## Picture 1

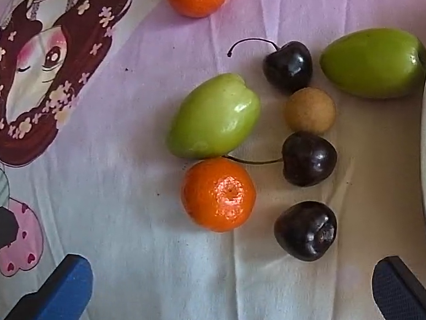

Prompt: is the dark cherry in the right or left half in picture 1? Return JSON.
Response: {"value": "right"}

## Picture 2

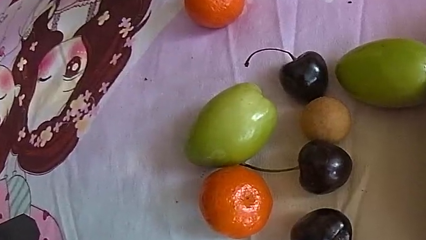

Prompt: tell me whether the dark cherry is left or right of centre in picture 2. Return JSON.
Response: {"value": "right"}

